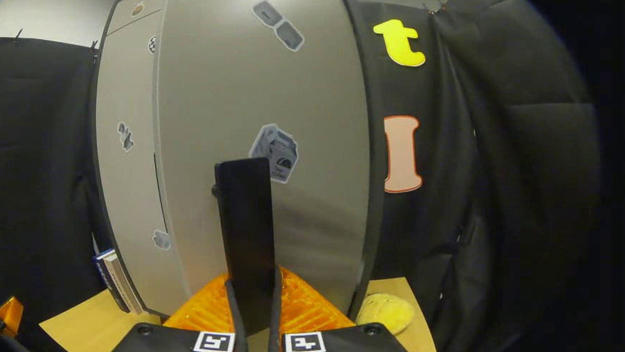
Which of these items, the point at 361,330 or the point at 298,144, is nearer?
the point at 361,330

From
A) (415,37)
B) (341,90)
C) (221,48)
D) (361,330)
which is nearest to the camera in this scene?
(361,330)

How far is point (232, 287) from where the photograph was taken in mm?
108

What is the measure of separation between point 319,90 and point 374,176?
0.10 m

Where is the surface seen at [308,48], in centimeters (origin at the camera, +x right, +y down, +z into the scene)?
(0.3, -11.5, 15.9)

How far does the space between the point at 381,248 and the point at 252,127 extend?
71.0 cm

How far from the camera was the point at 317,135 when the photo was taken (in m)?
0.17

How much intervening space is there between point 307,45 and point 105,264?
0.41m

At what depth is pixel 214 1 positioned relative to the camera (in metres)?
0.11

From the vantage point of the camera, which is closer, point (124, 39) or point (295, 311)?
point (295, 311)

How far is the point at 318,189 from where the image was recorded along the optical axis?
0.581 ft

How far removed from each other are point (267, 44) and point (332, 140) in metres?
0.10

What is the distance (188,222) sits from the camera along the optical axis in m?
0.12

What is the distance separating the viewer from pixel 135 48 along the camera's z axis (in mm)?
129

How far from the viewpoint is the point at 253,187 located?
11.5 cm

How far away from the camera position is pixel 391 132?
67.2 cm

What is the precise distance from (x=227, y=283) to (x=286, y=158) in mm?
99

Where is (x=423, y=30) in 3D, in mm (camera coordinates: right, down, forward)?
(448, -571, 599)

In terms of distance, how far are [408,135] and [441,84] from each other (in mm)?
244

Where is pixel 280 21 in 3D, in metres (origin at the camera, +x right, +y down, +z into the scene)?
(-0.016, -0.138, 0.142)

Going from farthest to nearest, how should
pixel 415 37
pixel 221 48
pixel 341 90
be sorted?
pixel 415 37, pixel 341 90, pixel 221 48

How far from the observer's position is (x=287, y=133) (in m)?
0.15

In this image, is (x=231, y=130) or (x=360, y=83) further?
(x=360, y=83)
